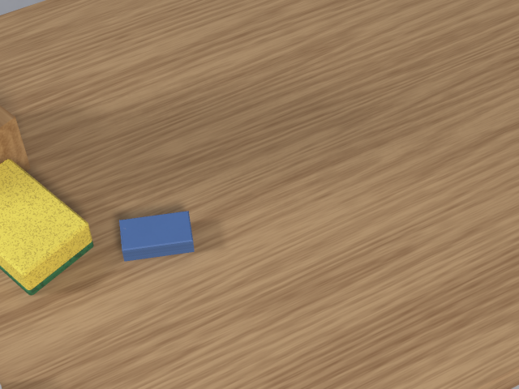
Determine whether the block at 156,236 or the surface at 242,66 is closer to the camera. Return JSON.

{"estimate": "block at 156,236"}

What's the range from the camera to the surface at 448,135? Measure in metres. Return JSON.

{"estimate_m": 0.787}

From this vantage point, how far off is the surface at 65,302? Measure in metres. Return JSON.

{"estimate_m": 0.694}

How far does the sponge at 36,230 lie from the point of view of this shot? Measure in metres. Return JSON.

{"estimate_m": 0.697}

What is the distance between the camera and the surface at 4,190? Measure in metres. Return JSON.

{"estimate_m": 0.720}

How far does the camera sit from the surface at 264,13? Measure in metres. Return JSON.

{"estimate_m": 0.878}

